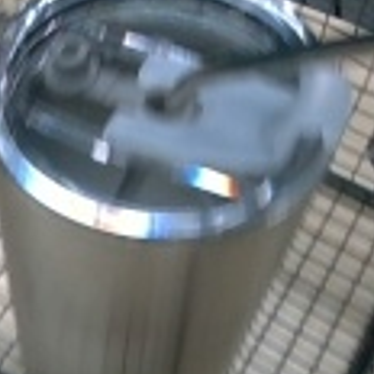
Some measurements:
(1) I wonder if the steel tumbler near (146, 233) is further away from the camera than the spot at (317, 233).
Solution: no
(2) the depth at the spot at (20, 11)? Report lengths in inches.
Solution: about 7.0 in
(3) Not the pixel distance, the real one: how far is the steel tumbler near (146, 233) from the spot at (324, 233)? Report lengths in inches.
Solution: about 8.9 in
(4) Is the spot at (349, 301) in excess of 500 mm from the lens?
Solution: no
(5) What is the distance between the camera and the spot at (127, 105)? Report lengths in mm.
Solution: about 173 mm
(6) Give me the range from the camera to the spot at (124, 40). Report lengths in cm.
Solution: about 18.4 cm
